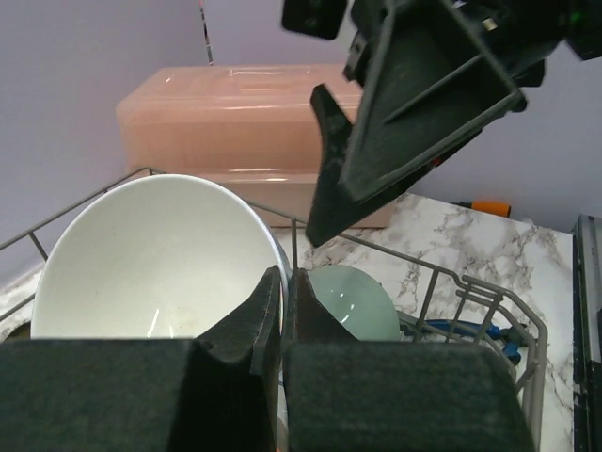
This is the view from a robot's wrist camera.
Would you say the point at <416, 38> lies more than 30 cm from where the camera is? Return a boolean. false
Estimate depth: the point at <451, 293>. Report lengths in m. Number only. 0.504
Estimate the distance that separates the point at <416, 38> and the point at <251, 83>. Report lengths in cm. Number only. 43.7
